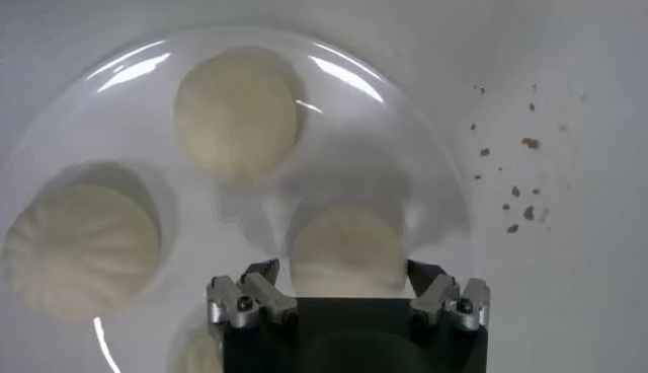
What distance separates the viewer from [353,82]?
23.4cm

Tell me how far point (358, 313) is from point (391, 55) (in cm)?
19.5

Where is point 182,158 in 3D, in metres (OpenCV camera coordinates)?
(-0.101, -0.022, 0.234)

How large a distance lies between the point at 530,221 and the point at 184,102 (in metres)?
0.27

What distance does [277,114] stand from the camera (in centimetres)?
21.9

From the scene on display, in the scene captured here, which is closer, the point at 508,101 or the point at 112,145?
the point at 112,145

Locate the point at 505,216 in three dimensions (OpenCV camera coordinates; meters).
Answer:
(0.139, 0.020, 0.260)

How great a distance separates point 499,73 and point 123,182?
0.29m

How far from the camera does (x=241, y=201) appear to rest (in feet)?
0.78

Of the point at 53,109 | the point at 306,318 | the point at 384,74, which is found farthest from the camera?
the point at 384,74

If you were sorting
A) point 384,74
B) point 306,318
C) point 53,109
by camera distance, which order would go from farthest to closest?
point 384,74, point 53,109, point 306,318

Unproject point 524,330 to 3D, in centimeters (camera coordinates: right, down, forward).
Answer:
(15.2, 10.8, 25.7)

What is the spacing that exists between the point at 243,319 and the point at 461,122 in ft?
0.70

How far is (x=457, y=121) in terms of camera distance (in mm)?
261

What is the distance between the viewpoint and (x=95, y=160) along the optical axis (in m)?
0.22

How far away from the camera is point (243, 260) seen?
0.776 feet

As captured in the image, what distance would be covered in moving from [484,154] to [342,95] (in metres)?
0.12

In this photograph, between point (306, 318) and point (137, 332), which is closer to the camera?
point (306, 318)

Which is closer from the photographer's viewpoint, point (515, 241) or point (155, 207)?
point (155, 207)

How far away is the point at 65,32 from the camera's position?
237mm

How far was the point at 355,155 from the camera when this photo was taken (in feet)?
0.80

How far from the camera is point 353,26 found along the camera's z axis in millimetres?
257

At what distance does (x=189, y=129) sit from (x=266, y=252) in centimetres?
9.8
